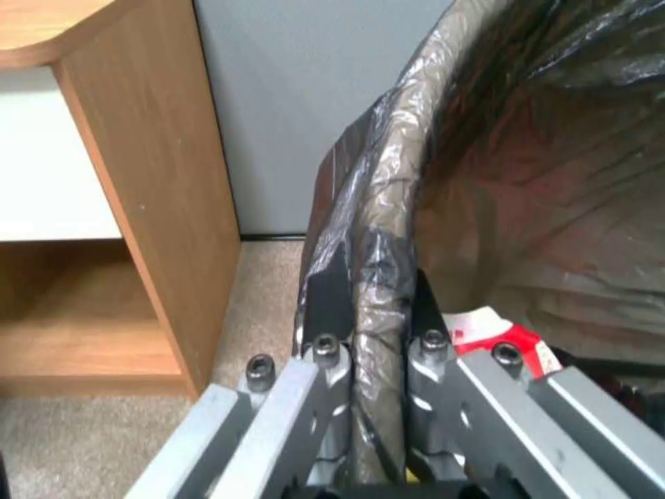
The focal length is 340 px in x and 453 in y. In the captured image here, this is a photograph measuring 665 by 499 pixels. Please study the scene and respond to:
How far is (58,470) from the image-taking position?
482 mm

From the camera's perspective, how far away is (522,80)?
16.4cm

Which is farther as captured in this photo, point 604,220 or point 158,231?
point 158,231

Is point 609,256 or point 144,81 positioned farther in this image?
point 144,81

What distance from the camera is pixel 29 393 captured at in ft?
1.80

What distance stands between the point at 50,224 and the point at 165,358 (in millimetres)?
226

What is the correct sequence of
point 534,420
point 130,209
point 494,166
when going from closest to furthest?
point 534,420, point 494,166, point 130,209

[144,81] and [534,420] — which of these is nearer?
[534,420]

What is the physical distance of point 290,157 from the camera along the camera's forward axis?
719 millimetres

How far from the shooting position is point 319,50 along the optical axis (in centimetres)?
60.4

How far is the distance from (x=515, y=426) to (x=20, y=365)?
0.72 m

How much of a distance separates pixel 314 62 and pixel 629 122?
0.52 m

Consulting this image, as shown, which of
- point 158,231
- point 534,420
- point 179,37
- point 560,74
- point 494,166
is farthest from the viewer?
point 179,37

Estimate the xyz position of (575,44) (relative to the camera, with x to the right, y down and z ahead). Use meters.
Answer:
(0.112, -0.072, 0.154)

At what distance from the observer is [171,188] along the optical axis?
48.1cm

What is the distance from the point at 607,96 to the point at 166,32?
51.2 centimetres

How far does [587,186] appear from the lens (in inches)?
7.70

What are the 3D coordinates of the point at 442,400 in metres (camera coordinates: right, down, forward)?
(0.030, 0.030, 0.091)

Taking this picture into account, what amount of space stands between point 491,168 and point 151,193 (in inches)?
15.89

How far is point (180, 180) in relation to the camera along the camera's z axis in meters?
0.50

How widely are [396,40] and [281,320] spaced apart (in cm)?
44.5

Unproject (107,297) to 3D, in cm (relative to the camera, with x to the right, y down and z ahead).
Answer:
(-41.8, 6.3, 62.3)

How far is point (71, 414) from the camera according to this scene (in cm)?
53.2
